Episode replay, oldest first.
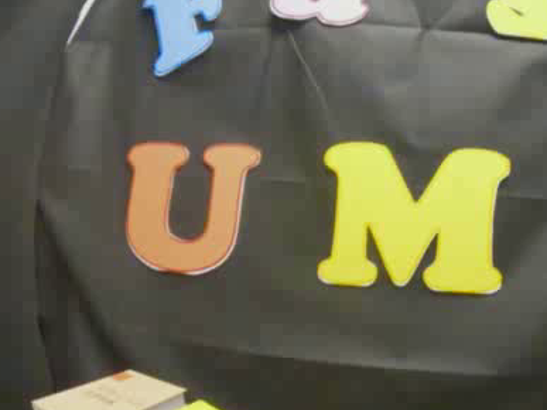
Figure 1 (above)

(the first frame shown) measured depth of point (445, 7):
0.906 meters
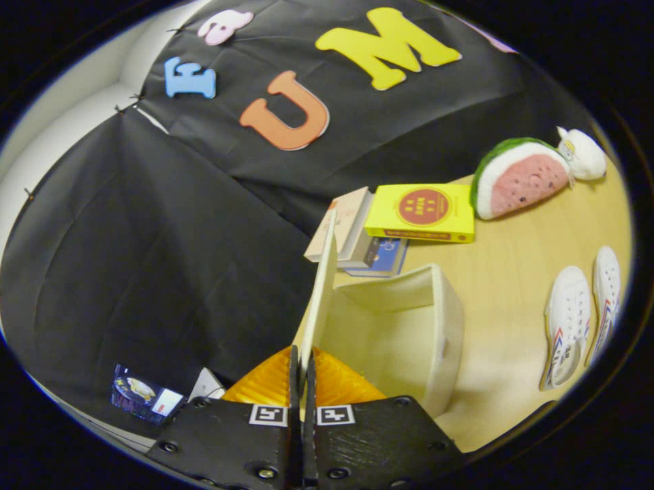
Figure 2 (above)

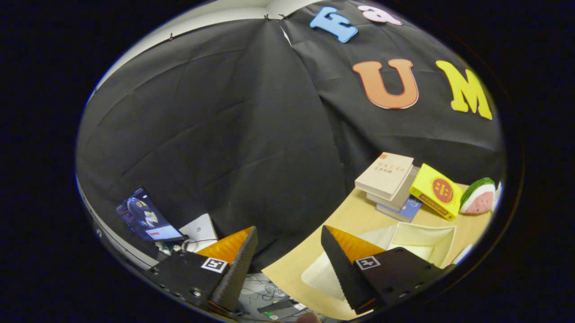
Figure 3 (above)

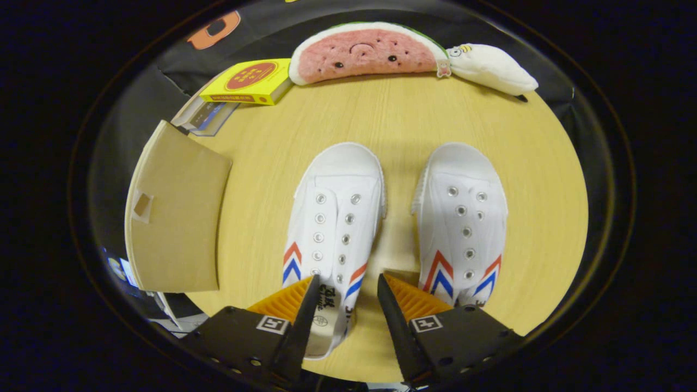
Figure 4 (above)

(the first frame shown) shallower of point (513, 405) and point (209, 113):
point (513, 405)
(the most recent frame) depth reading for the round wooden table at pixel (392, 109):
0.218 meters
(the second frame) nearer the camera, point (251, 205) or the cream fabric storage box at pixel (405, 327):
the cream fabric storage box at pixel (405, 327)
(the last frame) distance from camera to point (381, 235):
0.166 meters
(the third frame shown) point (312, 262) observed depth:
0.362 meters
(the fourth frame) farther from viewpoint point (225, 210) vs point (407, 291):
point (225, 210)
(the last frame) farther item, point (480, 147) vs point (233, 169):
point (233, 169)
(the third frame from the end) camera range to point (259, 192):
1.008 meters
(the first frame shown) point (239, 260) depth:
0.953 meters
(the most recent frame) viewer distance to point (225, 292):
0.183 meters
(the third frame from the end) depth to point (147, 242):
0.673 meters
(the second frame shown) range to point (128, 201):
0.623 meters
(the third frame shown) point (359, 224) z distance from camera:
0.454 meters
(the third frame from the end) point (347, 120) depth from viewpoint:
0.619 meters
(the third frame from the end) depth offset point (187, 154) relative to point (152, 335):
0.184 meters
